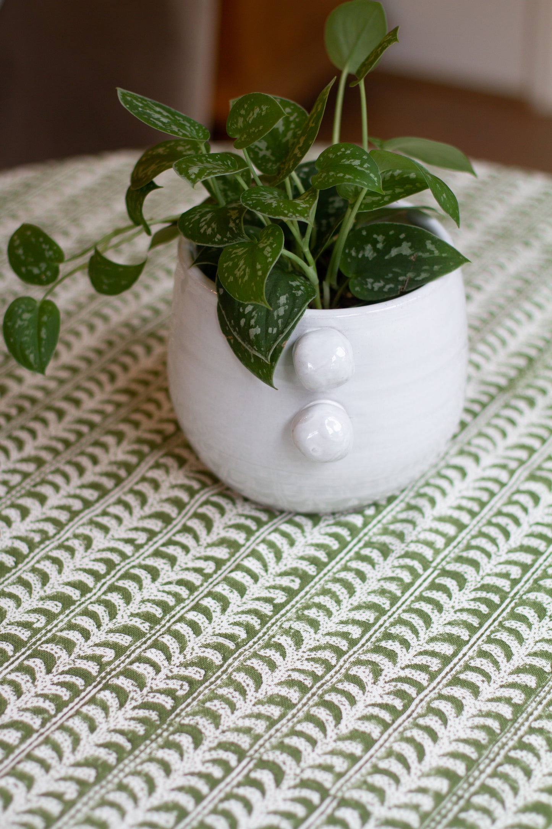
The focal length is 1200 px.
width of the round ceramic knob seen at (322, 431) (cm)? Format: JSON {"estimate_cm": 2.9}
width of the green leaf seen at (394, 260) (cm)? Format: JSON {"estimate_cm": 3.4}
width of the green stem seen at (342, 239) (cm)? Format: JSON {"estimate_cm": 0.4}
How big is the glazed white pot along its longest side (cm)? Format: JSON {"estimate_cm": 14.0}
